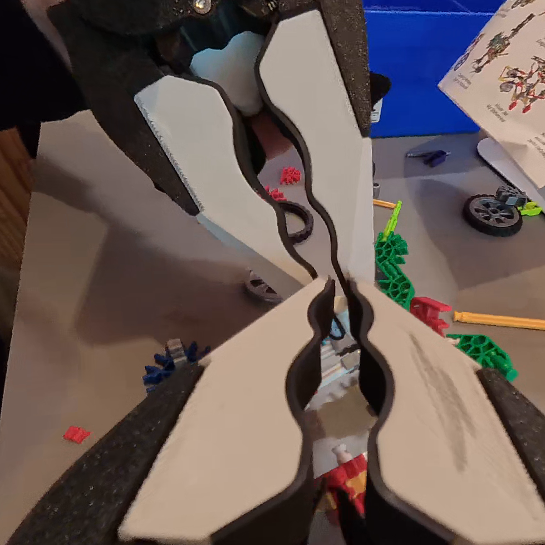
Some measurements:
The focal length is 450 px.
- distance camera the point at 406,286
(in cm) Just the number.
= 26.2
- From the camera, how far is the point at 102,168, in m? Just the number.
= 0.382
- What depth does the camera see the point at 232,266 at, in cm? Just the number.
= 29.8
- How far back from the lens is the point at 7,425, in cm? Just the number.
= 22.1
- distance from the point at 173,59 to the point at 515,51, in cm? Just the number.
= 21.9
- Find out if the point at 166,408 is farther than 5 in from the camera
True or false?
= False.
